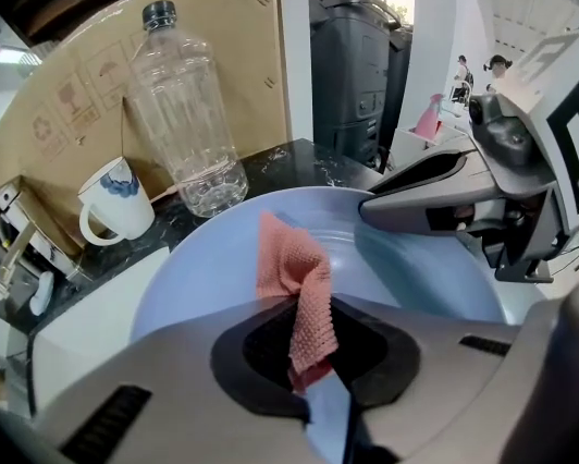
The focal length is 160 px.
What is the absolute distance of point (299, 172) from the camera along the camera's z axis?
23.6 centimetres

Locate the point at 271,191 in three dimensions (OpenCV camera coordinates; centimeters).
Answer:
(-2.5, -5.4, 21.6)

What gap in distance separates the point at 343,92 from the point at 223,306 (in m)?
0.81

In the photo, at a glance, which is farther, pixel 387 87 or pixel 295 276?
pixel 387 87

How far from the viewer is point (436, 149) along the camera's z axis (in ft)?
0.33

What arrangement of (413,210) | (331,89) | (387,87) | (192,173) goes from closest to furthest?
(413,210)
(192,173)
(331,89)
(387,87)

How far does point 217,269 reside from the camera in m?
0.14

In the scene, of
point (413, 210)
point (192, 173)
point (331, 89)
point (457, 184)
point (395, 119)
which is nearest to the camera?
point (457, 184)

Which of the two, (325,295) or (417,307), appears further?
(417,307)

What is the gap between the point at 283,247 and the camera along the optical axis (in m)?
0.12

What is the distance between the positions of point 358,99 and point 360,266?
80.9 centimetres

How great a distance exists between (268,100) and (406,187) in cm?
25.5

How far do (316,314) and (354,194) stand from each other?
108 millimetres

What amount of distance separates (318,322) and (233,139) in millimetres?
286

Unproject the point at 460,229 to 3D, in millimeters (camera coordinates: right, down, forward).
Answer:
(108, 1, 72)

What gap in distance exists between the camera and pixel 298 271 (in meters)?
0.11

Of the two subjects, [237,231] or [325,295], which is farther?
[237,231]

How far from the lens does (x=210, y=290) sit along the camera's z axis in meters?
0.14

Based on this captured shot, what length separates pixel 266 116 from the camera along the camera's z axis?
24.4 centimetres

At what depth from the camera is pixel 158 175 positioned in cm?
21.8

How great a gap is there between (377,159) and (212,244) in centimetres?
122.8

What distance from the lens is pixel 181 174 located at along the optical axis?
149mm

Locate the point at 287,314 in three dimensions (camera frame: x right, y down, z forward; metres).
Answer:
(-0.001, 0.043, 0.083)
